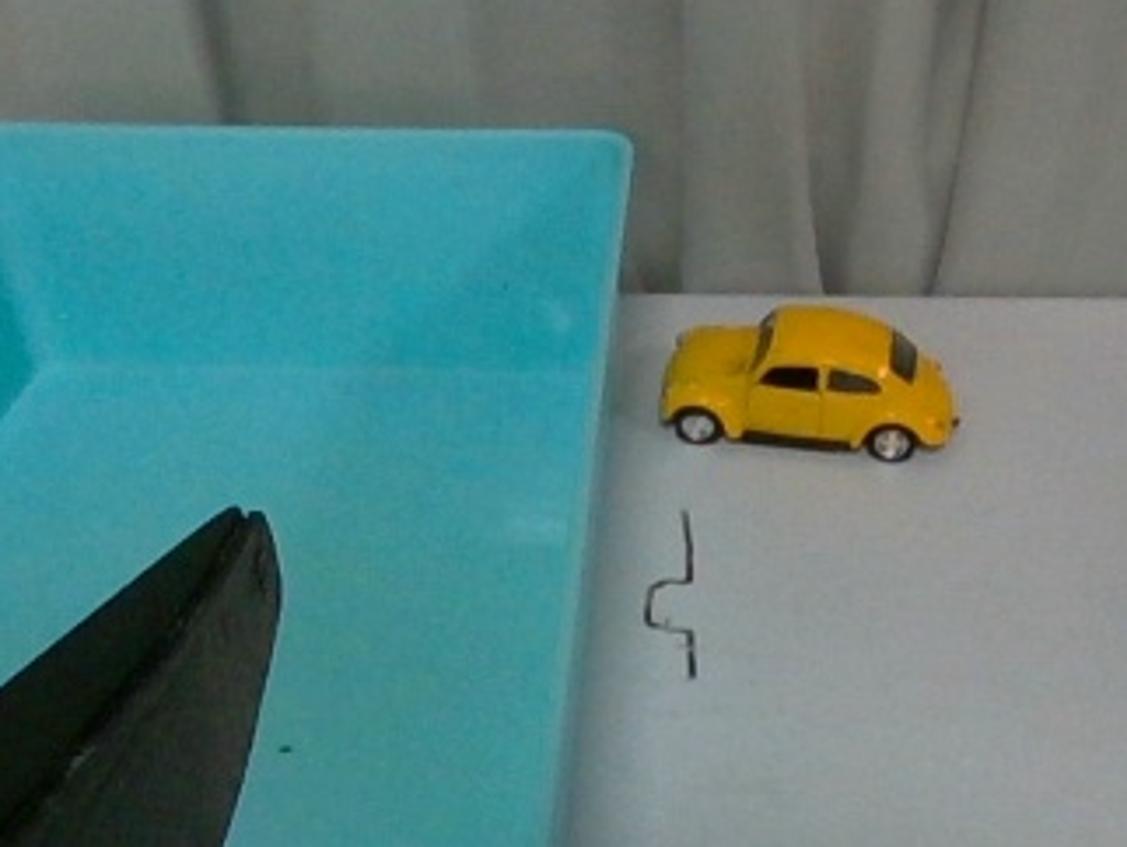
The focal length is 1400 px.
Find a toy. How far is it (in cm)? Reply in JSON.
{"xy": [838, 379], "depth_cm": 48.7}
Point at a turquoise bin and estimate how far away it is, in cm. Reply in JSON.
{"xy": [89, 337], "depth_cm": 53.5}
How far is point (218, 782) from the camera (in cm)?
9.1
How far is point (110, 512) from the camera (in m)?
0.472
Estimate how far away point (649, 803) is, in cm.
38.2
